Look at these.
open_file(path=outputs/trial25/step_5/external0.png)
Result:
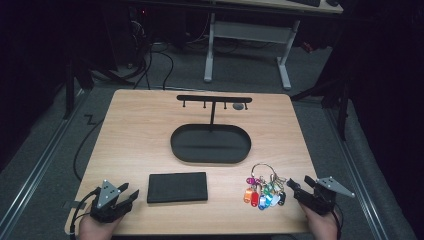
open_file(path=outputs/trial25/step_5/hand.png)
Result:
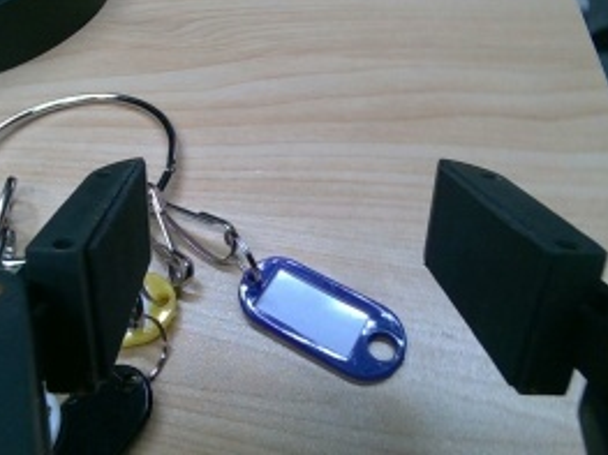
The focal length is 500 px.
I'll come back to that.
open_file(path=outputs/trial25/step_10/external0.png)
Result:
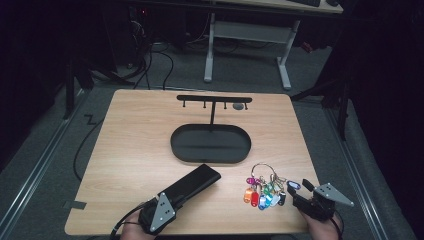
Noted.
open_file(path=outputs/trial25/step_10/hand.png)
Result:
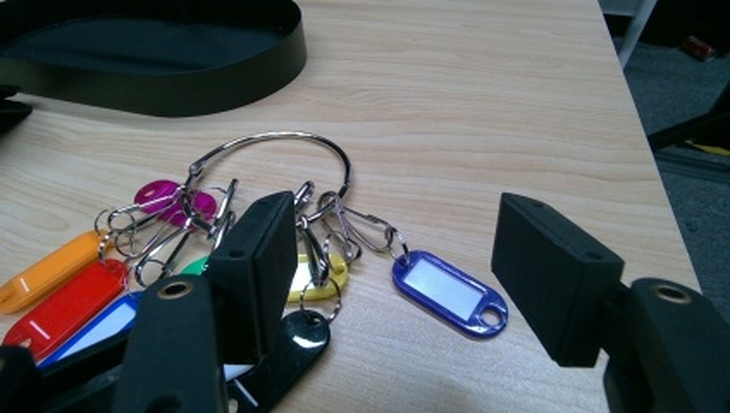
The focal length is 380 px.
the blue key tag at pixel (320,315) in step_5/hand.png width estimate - 21 millimeters
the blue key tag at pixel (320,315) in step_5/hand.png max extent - 47 millimeters
